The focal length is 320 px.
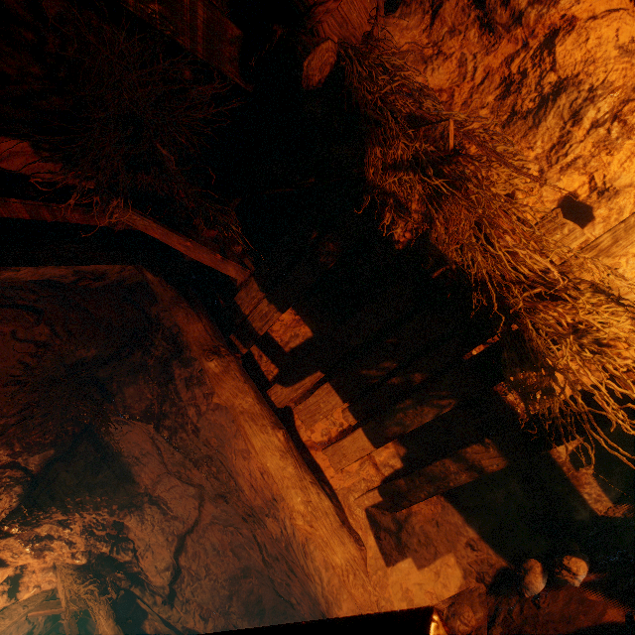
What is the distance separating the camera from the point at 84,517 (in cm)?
547

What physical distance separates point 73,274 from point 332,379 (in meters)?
2.90

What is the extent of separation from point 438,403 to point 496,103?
216 cm

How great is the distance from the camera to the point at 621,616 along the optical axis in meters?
1.83

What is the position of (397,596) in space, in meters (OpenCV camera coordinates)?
(0.66, 2.31, 2.62)

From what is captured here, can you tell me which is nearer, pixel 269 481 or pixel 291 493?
pixel 291 493

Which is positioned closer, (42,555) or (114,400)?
(114,400)

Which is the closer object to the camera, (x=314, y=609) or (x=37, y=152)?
(x=37, y=152)

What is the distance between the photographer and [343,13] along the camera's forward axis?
6.00ft

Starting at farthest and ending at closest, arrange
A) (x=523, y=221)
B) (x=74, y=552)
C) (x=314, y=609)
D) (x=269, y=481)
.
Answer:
(x=74, y=552) > (x=314, y=609) > (x=269, y=481) > (x=523, y=221)

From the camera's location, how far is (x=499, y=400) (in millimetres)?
2678

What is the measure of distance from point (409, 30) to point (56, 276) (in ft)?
12.5

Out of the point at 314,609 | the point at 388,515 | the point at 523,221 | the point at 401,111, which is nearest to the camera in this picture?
the point at 401,111

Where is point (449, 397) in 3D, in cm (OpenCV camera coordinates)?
(102, 61, 244)

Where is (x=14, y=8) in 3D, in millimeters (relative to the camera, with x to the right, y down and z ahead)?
(-1567, -1598, 1642)

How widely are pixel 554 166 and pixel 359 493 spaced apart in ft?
9.99

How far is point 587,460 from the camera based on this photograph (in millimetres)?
2527

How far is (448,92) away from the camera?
2.20 metres

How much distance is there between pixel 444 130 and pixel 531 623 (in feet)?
10.4

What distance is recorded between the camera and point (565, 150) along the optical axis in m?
2.04

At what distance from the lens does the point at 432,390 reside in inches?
98.1

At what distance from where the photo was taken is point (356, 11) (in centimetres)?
187

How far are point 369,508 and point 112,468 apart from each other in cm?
464
